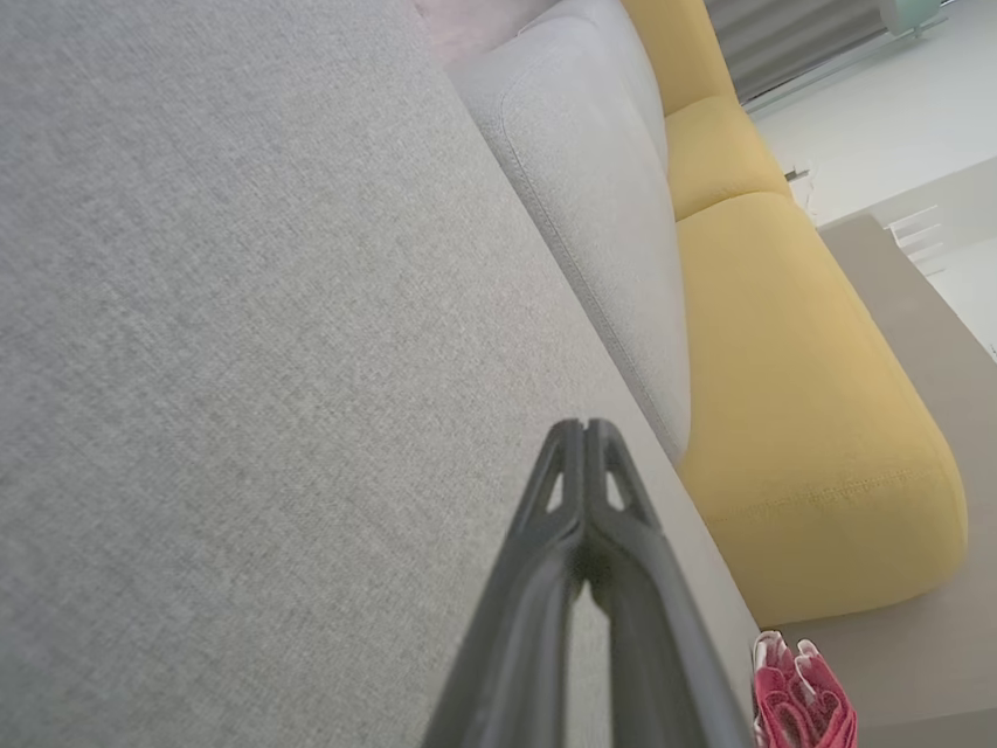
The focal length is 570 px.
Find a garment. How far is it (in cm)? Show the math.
Position in the image: (803, 713)
Edges: (754, 708), (851, 706)
Size in the image = √((851 − 754)² + (708 − 706)²) = 97 px
True size ≈ 7.9 cm
Depth = focal length × true size / size in the image = 570 × 7.9 / 97 = 46.4 cm
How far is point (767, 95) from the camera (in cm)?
326.7
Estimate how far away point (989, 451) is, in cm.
102.8
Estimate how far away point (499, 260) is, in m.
0.335
